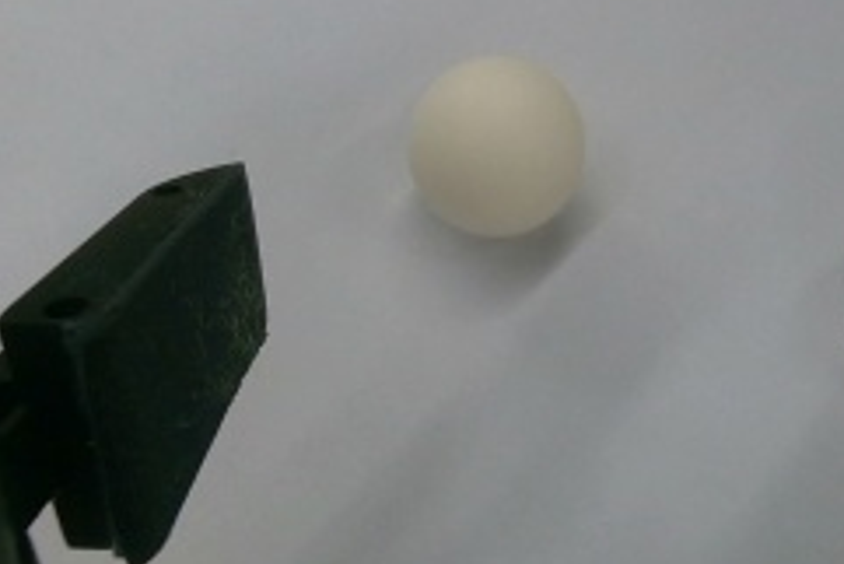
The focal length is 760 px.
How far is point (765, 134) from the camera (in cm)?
20.1
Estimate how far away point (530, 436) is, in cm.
16.2
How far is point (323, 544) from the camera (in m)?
0.151
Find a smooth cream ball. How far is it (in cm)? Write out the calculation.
Location: (499, 124)
Edge pixels: (497, 57), (497, 236)
Span in pixels = 236 − 57 = 179 px
Real span ≈ 3.8 cm
Depth = focal length × real span ÷ span in pixels = 760 × 3.8 ÷ 179 = 16.1 cm
